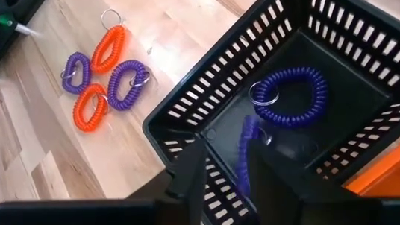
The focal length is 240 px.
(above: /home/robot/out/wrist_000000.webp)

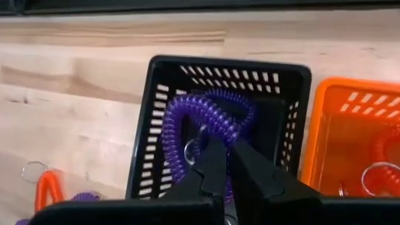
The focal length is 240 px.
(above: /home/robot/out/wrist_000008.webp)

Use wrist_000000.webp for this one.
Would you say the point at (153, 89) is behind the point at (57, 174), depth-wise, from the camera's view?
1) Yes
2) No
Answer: 2
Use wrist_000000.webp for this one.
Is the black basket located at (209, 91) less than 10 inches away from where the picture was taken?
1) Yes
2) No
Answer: 1
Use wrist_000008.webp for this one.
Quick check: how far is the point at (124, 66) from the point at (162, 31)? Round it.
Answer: 2 inches
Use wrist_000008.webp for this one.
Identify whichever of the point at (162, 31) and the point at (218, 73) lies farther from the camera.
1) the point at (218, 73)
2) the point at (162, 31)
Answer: 2
